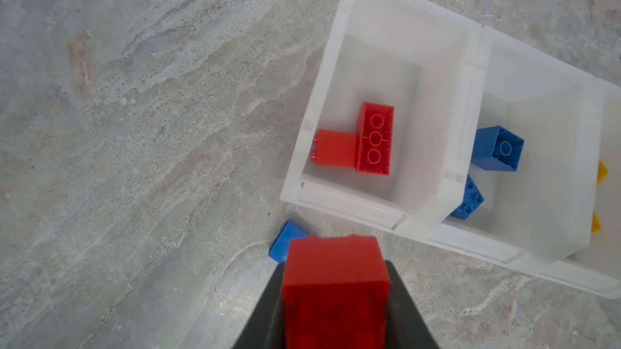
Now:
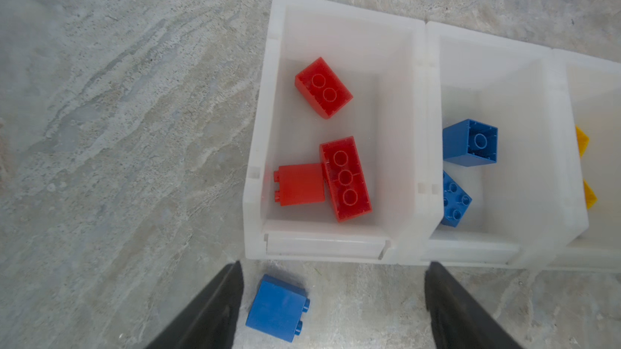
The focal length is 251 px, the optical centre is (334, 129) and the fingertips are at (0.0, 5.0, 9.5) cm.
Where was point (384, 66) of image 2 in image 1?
[431, 59]
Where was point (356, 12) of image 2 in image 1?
[421, 3]
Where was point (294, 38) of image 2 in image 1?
[358, 15]
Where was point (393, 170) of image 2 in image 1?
[421, 154]
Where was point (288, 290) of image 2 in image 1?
[308, 236]
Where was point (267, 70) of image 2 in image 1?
[332, 39]
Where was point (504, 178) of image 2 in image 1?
[519, 187]
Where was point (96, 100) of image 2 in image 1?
[169, 33]
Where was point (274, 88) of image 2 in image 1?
[336, 57]
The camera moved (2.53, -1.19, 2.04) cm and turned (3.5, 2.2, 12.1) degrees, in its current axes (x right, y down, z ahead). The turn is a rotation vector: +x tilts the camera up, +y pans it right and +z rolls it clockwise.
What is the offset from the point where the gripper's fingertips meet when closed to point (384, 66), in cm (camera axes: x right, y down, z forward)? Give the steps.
Match in image 1: (431, 59)
Lens distortion: small
With the camera's turn undone = (431, 59) rotated by (-3.5, -2.2, -12.1) degrees = (404, 59)
Parallax in x = 404 − 384 = 20 px
Pixels from centre = 404 − 334 = 70 px
Depth = (focal length × move right − pixels from centre × move ahead) ÷ parallax = (251 × 2.53 − 70 × 2.04) ÷ 20 = (635.03 − 142.8) ÷ 20 = 492.23 ÷ 20 = 24.6 cm
Right of the camera ≈ 4.9 cm
Down from the camera ≈ -5.7 cm
From the fingertips = (right, down, depth) − fingertips = (4.9, -5.7, 24.6) − (0.0, 5.0, 9.5) = (4.9, -10.7, 15.1) cm
Between the fingers? no
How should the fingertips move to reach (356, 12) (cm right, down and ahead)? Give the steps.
Match in image 1: (421, 3)
Lens distortion: small
With the camera's turn undone = (421, 3) rotated by (-3.5, -2.2, -12.1) degrees = (383, 9)
Parallax in x = 383 − 356 = 27 px
Pixels from centre = 383 − 334 = 49 px
Depth = (focal length × move right − pixels from centre × move ahead) ÷ parallax = (251 × 2.53 − 49 × 2.04) ÷ 27 = (635.03 − 99.96) ÷ 27 = 535.07 ÷ 27 = 19.8 cm
Right of the camera ≈ 1.7 cm
Down from the camera ≈ -8.6 cm
From the fingertips = (right, down, depth) − fingertips = (1.7, -8.6, 19.8) − (0.0, 5.0, 9.5) = (1.7, -13.6, 10.3) cm
Between the fingers? no
